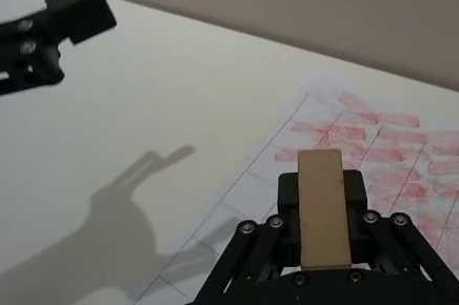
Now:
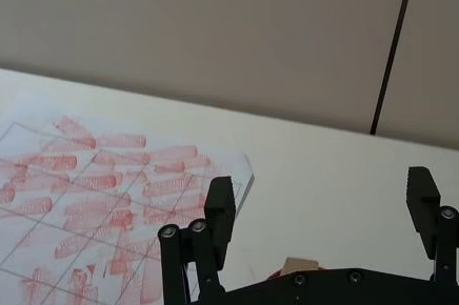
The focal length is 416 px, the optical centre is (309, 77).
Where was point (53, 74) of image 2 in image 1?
[321, 51]
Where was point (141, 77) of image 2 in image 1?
[405, 61]
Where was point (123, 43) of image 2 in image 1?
[397, 30]
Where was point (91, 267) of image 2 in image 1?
hidden
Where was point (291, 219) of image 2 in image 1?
out of view
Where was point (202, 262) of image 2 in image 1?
on the gripper
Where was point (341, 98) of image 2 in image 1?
out of view
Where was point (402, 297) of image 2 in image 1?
on the gripper
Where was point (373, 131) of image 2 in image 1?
out of view
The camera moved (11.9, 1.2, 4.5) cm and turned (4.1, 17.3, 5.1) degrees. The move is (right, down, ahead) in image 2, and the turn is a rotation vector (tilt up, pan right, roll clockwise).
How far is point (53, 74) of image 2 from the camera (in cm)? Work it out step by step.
Match in image 1: (321, 51)
Lens distortion: small
With the camera's turn undone = (321, 51) rotated by (-4.1, -17.3, -5.1) degrees = (192, 85)
Shift in x = 192 - 53 = 139 px
Pixels from centre = 192 - 309 = -117 px
Depth = (focal length × move right - pixels from centre × move ahead) / shift = (416 × 11.9 - (-117) × 4.5) / 139 = (4950.4 - (-526.5)) / 139 = 5476.9 / 139 = 39.4 cm
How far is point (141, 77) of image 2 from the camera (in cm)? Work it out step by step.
Match in image 1: (405, 61)
Lens distortion: small
With the camera's turn undone = (405, 61) rotated by (-4.1, -17.3, -5.1) degrees = (277, 88)
Shift in x = 277 - 141 = 136 px
Pixels from centre = 277 - 309 = -32 px
Depth = (focal length × move right - pixels from centre × move ahead) / shift = (416 × 11.9 - (-32) × 4.5) / 136 = (4950.4 - (-144)) / 136 = 5094.4 / 136 = 37.5 cm
